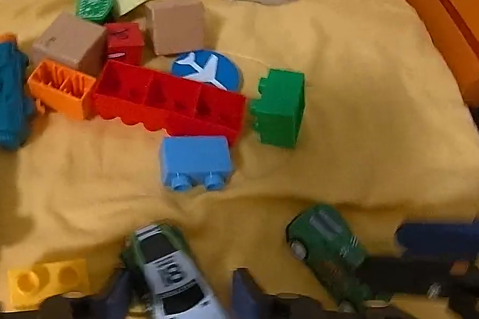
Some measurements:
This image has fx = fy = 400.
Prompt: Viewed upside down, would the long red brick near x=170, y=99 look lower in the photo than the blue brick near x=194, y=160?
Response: yes

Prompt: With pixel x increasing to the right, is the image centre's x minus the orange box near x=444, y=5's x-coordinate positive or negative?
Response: negative

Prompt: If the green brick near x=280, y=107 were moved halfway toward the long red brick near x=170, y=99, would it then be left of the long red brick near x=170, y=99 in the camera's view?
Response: no

